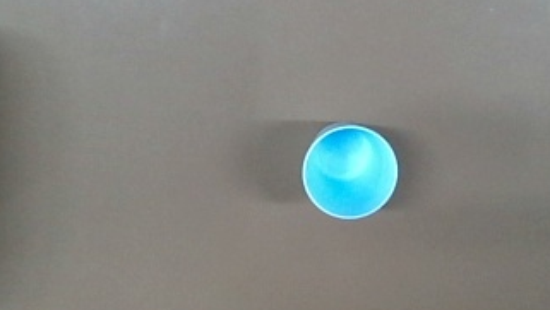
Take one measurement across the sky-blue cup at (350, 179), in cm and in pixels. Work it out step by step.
True span ~ 8.6 cm
Edges: (350, 124), (350, 220)
Span in pixels = 220 - 124 = 96 px
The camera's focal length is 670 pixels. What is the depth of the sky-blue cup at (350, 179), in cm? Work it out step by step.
Depth = focal length * true span / span in pixels = 670 * 8.6 / 96 = 60.0 cm
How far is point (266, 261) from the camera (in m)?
0.637
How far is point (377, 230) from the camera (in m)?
0.634
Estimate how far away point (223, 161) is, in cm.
62.1
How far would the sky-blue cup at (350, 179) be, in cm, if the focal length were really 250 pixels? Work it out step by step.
Depth = focal length * true span / span in pixels = 250 * 8.6 / 96 = 22.4 cm
